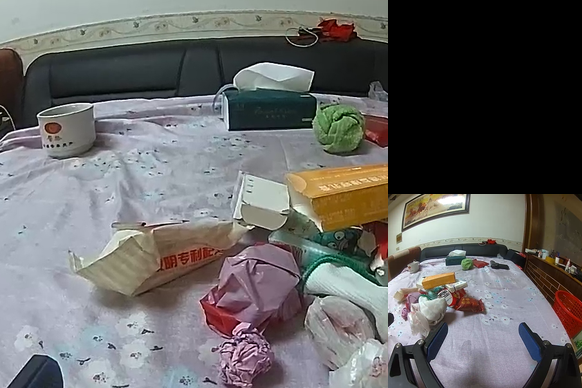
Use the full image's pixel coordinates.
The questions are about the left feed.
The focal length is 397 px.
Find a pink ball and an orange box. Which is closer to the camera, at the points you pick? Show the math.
Pink ball: pixel (246, 362), depth ≈ 18.7 cm
Orange box: pixel (365, 195), depth ≈ 24.0 cm
Compare the depths: 18.7 < 24.0
Closer: pink ball
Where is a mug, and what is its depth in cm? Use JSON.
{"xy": [66, 128], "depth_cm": 49.5}
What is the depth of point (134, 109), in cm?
67.2
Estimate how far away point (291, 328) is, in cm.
23.2
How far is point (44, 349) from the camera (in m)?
0.212
